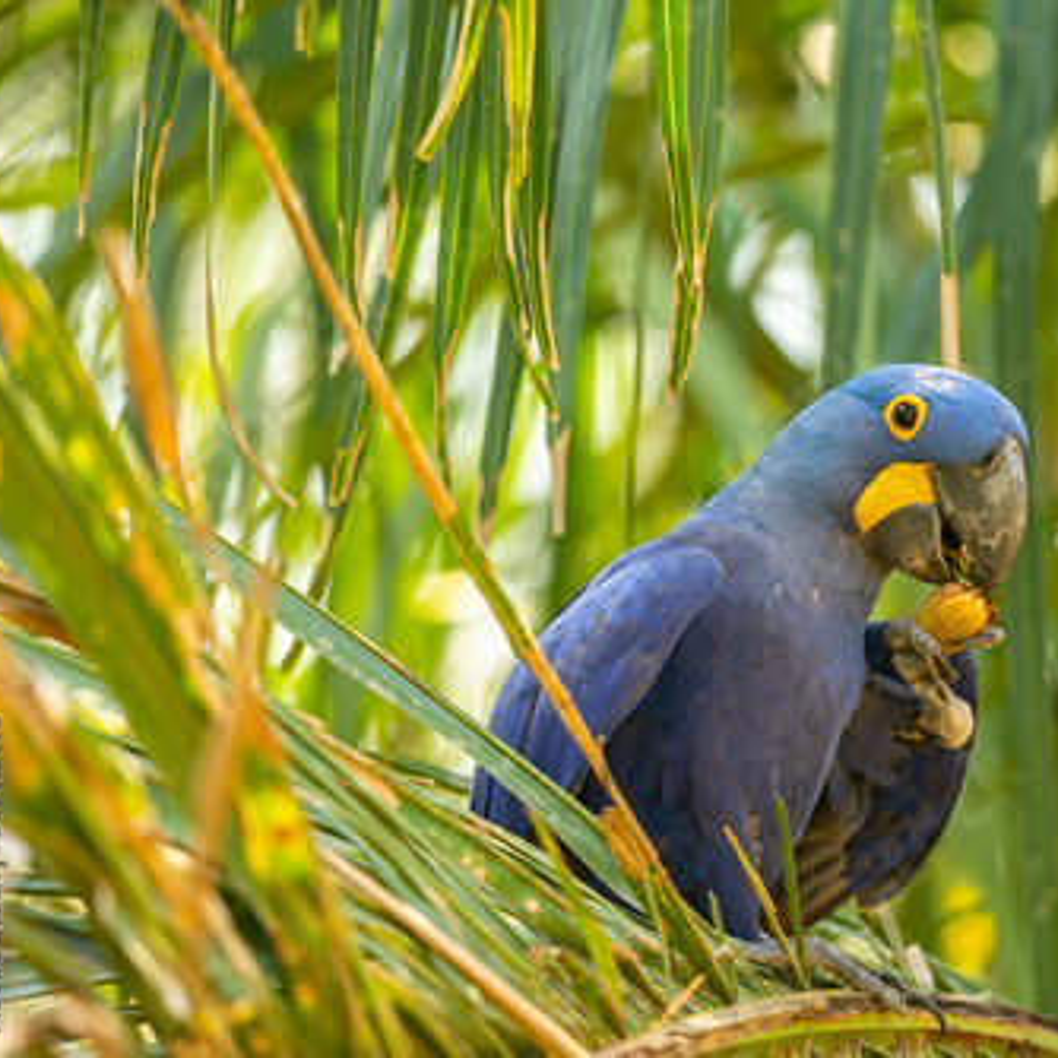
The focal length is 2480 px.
Query: How far is the hyacinth macaw from where the picture was taken? Answer in m.
Result: Estimated at 1.21 m.
